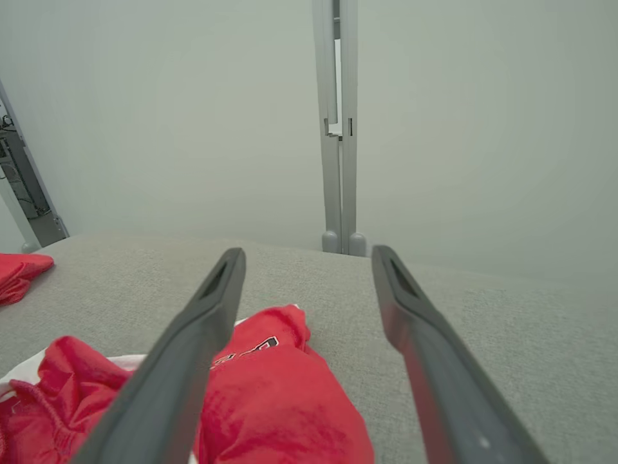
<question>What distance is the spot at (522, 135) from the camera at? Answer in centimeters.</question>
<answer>55.7 cm</answer>
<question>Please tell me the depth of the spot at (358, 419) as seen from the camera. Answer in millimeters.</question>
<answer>180 mm</answer>
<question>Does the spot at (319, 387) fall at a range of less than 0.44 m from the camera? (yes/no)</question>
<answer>Yes</answer>
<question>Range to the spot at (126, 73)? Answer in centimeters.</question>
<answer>74.6 cm</answer>
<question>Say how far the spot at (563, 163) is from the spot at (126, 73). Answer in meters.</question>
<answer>0.945 m</answer>
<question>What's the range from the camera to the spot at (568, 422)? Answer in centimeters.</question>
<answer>21.2 cm</answer>
